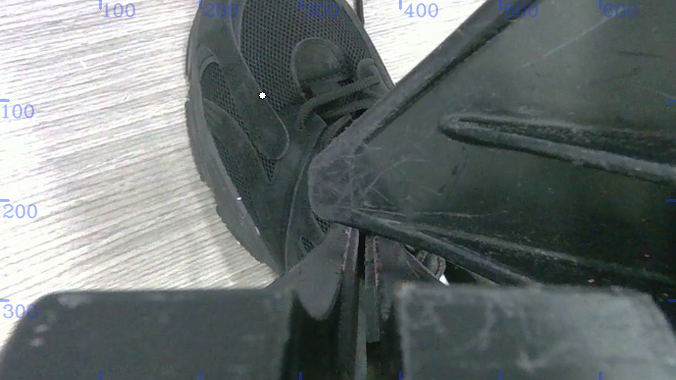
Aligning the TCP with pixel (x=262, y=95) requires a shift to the left.
